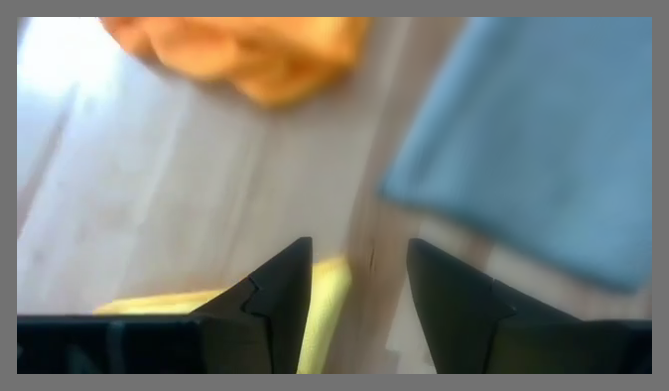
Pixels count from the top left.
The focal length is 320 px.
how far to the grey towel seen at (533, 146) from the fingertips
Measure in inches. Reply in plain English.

Distance from the claw tips to the grey towel seen at (533, 146) is estimated at 6.2 inches.

